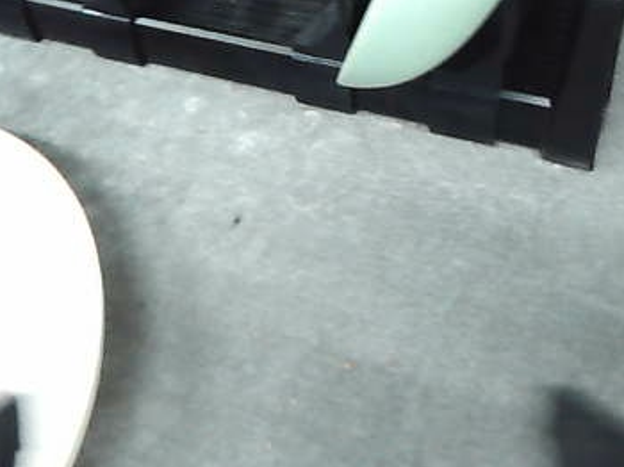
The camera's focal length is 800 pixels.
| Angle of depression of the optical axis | 61 degrees |
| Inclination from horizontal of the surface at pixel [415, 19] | 76 degrees |
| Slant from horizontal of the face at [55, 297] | 30 degrees |
